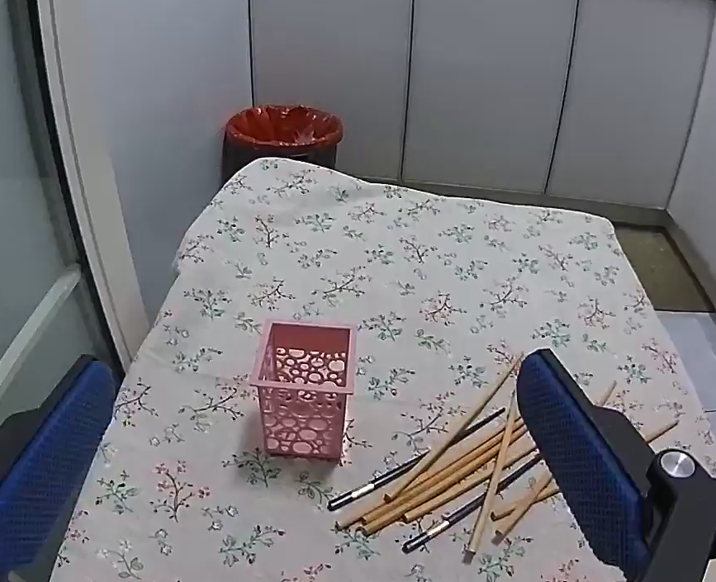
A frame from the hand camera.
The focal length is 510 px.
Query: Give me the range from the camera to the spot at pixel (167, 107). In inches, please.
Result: 30.3 in
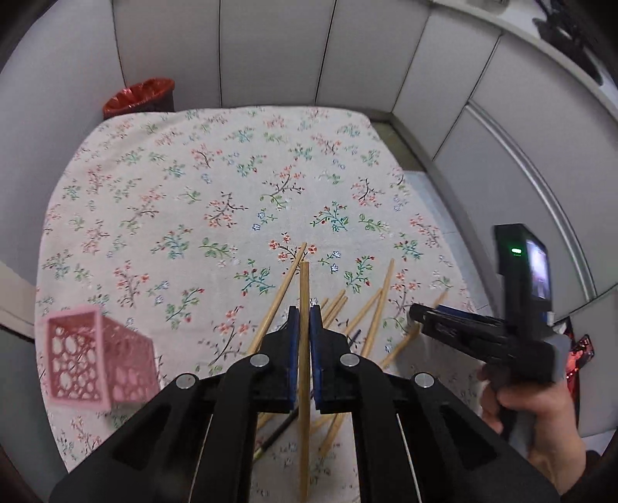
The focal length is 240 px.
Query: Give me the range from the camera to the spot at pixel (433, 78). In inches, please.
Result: 25.1 in
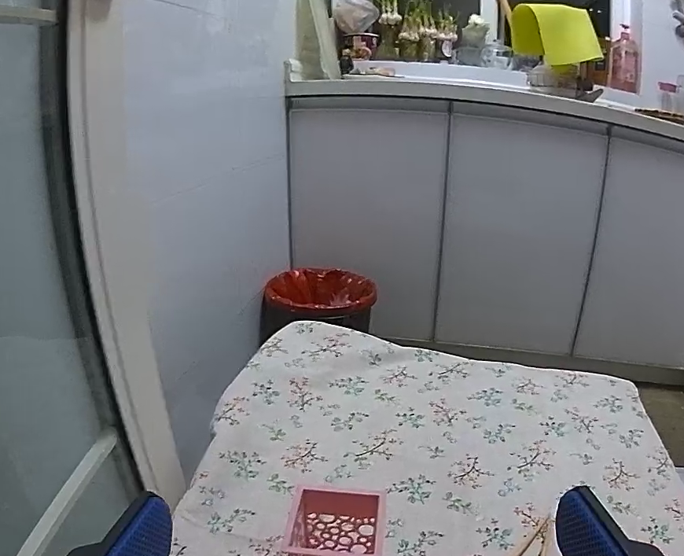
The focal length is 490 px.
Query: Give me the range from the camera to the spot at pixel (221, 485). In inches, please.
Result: 19.1 in
